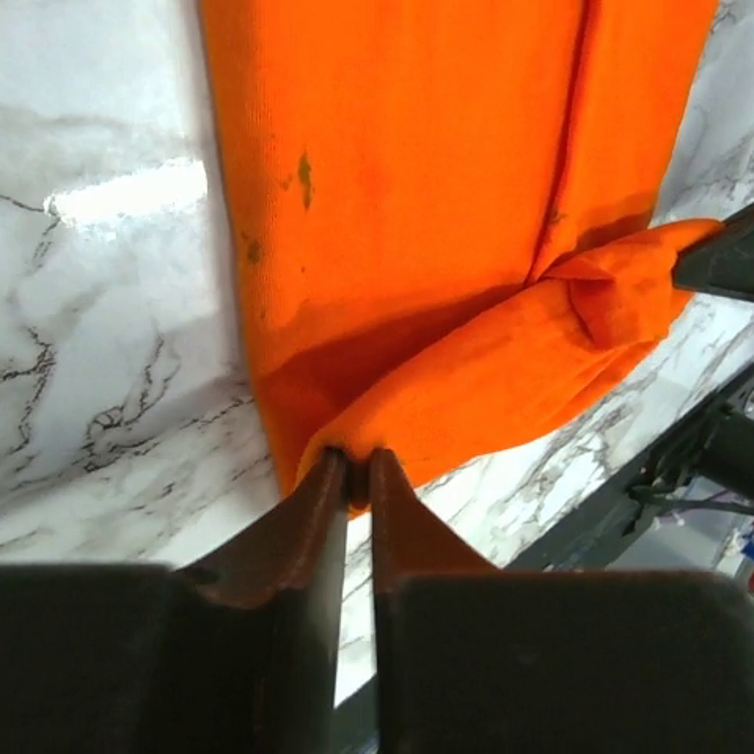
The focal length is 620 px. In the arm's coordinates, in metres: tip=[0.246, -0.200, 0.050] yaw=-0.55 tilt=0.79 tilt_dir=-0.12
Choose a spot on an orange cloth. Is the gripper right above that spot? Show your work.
Orange cloth: at (443, 165)
Spot straight below the gripper: (337, 444)
Offset right in the image ≈ 0.053 m
Offset up in the image ≈ 0.056 m
Image right, in the arm's axes = (cos(yaw), sin(yaw)) = (cos(-0.55), sin(-0.55)) = (0.853, -0.523)
Image up, in the arm's axes = (-sin(yaw), cos(yaw)) = (0.523, 0.853)
Move = offset right · image right + offset up · image up = 0.053 · (0.853, -0.523) + 0.056 · (0.523, 0.853) = (0.074, 0.020) m
Goal = tip + move = (0.246, -0.200) + (0.074, 0.020) = (0.320, -0.180) m
Length of the move = √(0.074² + 0.020²) = 0.077 m
Lined up (within 0.02 m)? 0.077 ≥ 0.02, so no
